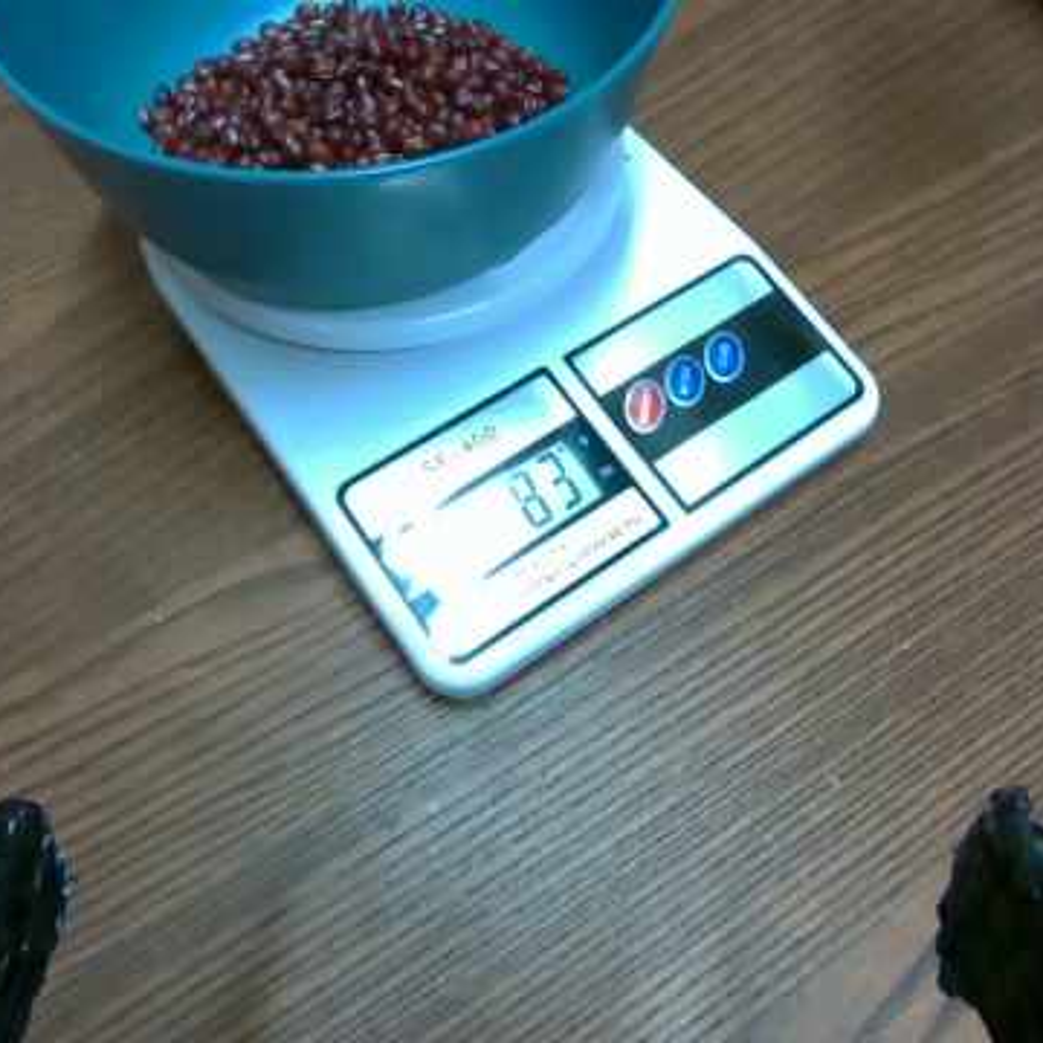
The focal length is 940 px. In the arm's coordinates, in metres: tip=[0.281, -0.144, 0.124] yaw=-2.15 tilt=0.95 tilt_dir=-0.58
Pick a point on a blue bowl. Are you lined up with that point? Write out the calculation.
Blue bowl: pixel (308, 236)
Going straight down, the gripper lands at: (510, 951)
Gap right in the picture ≈ -0.043 m
Gap up in the picture ≈ 0.128 m
Picture right, in the arm's axes = (cos(yaw), sin(yaw)) = (cos(-2.15), sin(-2.15)) = (-0.547, -0.837)
Picture up, in the arm's axes = (-sin(yaw), cos(yaw)) = (0.837, -0.547)
Move = gap right · picture right + gap up · picture up = -0.043 · (-0.547, -0.837) + 0.128 · (0.837, -0.547) = (0.131, -0.034) m
New position = tip + move = (0.281, -0.144) + (0.131, -0.034) = (0.412, -0.178) m
Distance to move = √(0.131² + (-0.034)²) = 0.135 m
Lined up (within 0.02 m)? 0.135 ≥ 0.02, so no
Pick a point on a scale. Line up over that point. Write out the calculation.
Scale: pixel (528, 430)
Going straight down, the gripper lands at: (510, 951)
Gap right in the picture ≈ 0.003 m
Gap up in the picture ≈ 0.125 m
Picture right, in the arm's axes = (cos(yaw), sin(yaw)) = (cos(-2.15), sin(-2.15)) = (-0.547, -0.837)
Picture up, in the arm's axes = (-sin(yaw), cos(yaw)) = (0.837, -0.547)
Move = gap right · picture right + gap up · picture up = 0.003 · (-0.547, -0.837) + 0.125 · (0.837, -0.547) = (0.103, -0.071) m
New position = tip + move = (0.281, -0.144) + (0.103, -0.071) = (0.384, -0.215) m
Distance to move = √(0.103² + (-0.071)²) = 0.125 m
Lined up before the move (within 0.02 m)? 0.125 ≥ 0.02, so no
